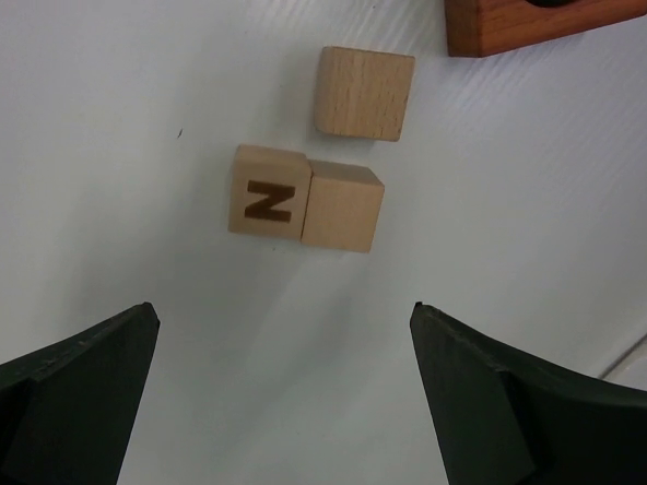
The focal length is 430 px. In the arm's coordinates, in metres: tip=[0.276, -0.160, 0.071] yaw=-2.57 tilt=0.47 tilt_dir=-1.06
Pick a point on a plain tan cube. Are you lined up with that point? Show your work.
Plain tan cube: at (364, 86)
Going straight down, the gripper lands at: (283, 250)
Gap right in the picture ≈ 0.030 m
Gap up in the picture ≈ 0.073 m
Picture right, in the arm's axes = (cos(yaw), sin(yaw)) = (cos(-2.57), sin(-2.57)) = (-0.841, -0.541)
Picture up, in the arm's axes = (-sin(yaw), cos(yaw)) = (0.541, -0.841)
Move = gap right * picture right + gap up * picture up = 0.030 * (-0.841, -0.541) + 0.073 * (0.541, -0.841) = (0.014, -0.078) m
Target = tip + move = (0.276, -0.160) + (0.014, -0.078) = (0.290, -0.238) m
Length of the move = sqrt(0.014^2 + (-0.078)^2) = 0.079 m
Lined up (within 0.02 m)? 0.079 >= 0.02, so no
